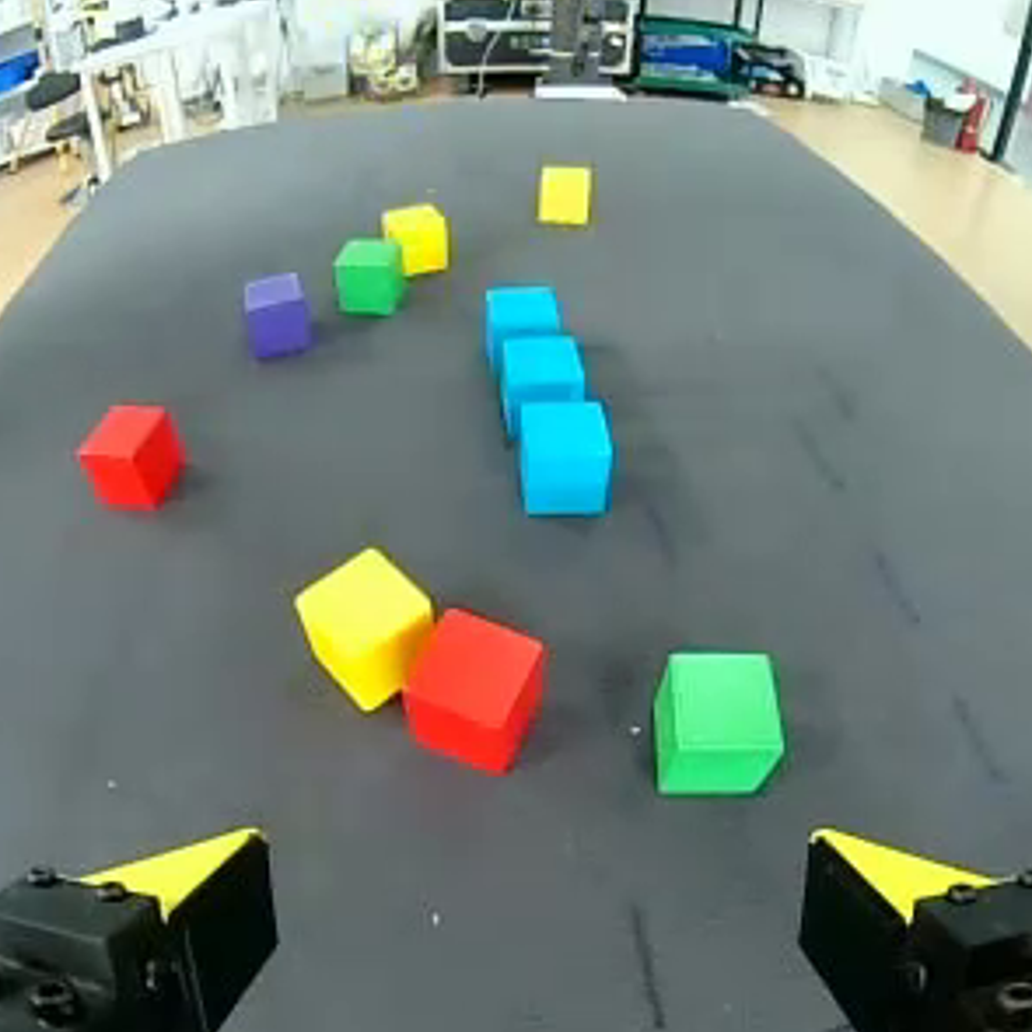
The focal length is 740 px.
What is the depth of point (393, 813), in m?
0.199
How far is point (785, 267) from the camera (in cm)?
42.1
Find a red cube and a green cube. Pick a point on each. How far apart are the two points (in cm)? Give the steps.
Red cube: pixel (477, 680), depth ≈ 19.5 cm
Green cube: pixel (718, 722), depth ≈ 19.0 cm
Gap in the image plane ≈ 6.5 cm
Depth gap = 19.5 - 19.0 = 0.5 cm
Straight-line distance = √(gap in the image plane² + depth gap²) = √(6.5² + 0.5²) = 6.5 cm
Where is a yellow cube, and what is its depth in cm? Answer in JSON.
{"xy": [369, 624], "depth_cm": 20.2}
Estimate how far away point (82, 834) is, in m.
0.183
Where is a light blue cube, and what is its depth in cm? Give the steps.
Location: (561, 435)
Edge pixels: (564, 404), (564, 516)
Size in the image = 516 - 404 = 112 px
Physical size ≈ 4.1 cm
Depth = focal length × physical size / size in the image = 740 × 4.1 / 112 = 27.1 cm
